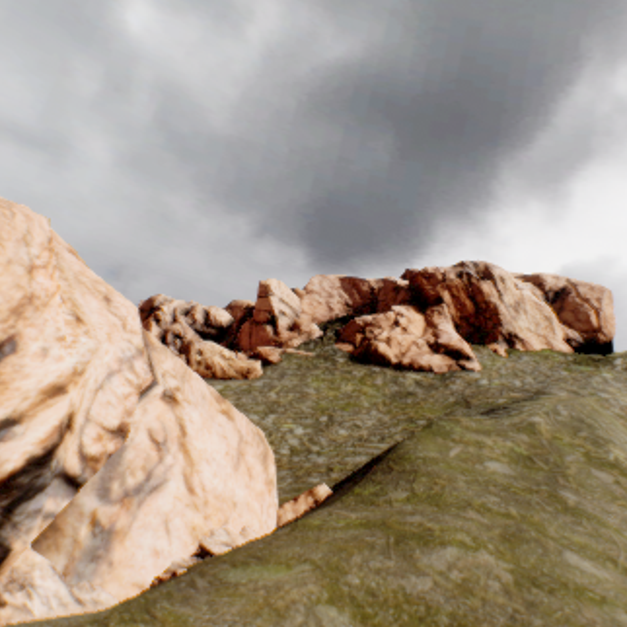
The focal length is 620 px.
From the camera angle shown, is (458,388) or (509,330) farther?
(509,330)

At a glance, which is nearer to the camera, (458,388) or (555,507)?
(555,507)

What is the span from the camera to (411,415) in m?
46.1

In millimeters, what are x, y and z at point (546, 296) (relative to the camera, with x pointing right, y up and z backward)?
(28457, 1966, -73478)

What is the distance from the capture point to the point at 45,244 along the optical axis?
40.2 feet

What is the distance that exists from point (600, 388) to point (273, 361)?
3001cm

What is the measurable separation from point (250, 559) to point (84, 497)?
3936mm

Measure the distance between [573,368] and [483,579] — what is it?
5195cm

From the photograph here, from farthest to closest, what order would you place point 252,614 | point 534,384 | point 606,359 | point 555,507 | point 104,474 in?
point 606,359 → point 534,384 → point 555,507 → point 104,474 → point 252,614

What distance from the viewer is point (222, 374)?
53980mm

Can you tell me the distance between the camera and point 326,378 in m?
56.0

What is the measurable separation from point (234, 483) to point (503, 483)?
30.2 ft

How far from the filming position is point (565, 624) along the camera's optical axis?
40.6 feet

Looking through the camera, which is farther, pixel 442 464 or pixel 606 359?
pixel 606 359

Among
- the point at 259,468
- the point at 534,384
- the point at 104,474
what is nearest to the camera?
the point at 104,474

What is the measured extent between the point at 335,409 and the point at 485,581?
34.3 metres

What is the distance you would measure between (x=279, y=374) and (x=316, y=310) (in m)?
20.4

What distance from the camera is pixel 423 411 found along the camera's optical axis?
47.1m

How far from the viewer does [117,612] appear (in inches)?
472

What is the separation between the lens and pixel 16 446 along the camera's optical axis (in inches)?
423

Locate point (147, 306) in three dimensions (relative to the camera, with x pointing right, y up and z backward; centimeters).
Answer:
(-1972, 90, -7727)

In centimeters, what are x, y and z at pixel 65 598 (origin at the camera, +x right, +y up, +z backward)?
(-429, -499, -1164)

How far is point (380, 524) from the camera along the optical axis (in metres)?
16.8
